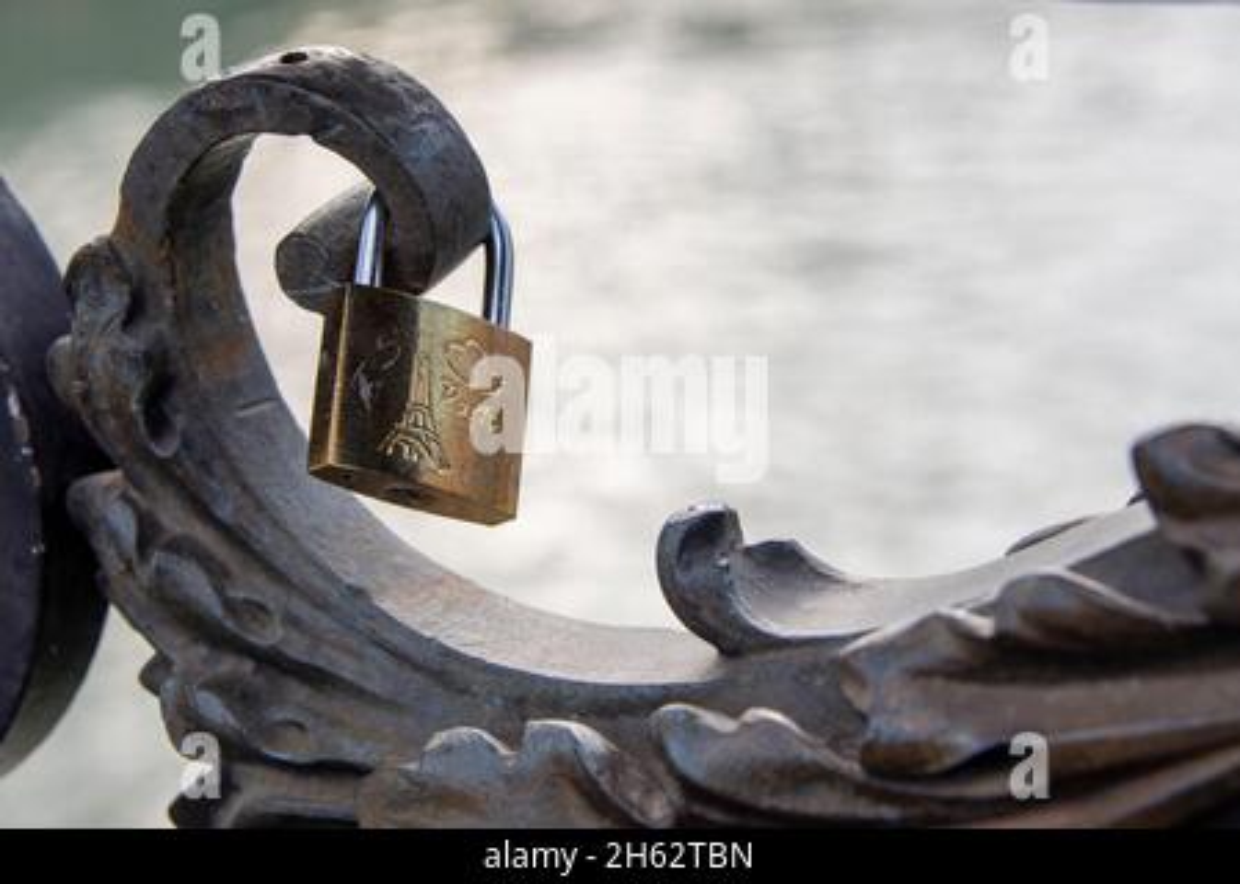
Looking at the padlock shackle, how wide is it, in cm?
3.0 cm

How far from the camera would you say the padlock shackle is, in cm?
75.0 cm

